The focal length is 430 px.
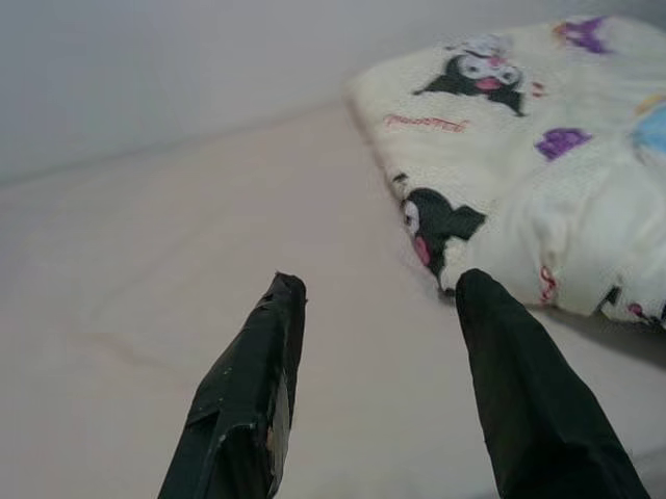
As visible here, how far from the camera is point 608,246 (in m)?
0.410

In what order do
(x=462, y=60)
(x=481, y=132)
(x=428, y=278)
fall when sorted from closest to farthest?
(x=428, y=278)
(x=481, y=132)
(x=462, y=60)

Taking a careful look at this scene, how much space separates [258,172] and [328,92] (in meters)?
0.285

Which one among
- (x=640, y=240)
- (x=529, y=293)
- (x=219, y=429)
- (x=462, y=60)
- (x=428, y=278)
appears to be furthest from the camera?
(x=462, y=60)

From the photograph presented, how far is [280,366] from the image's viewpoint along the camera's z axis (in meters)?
0.073

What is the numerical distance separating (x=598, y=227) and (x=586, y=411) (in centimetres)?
42.6

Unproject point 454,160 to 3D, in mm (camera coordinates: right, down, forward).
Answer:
(185, -141, 662)

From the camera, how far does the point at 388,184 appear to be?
0.736m

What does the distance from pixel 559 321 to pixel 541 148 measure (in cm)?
29.9

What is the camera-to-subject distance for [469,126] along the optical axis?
0.731m

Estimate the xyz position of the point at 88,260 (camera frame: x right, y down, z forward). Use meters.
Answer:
(-0.444, 0.016, 0.771)

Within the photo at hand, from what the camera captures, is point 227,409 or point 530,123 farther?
point 530,123

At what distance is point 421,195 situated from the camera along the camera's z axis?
0.616m

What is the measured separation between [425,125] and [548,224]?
36.1 cm

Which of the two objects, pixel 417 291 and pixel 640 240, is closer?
pixel 640 240

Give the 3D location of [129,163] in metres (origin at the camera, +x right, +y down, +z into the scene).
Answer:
(-0.469, -0.201, 0.975)

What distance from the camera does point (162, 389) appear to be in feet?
1.717

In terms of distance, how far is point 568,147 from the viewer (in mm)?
640

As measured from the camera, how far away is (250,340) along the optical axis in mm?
75

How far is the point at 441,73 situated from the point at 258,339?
0.887 m

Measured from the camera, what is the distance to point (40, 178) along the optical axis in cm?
100.5

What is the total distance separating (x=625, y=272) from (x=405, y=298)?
24.3cm

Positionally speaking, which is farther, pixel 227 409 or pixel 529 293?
pixel 529 293
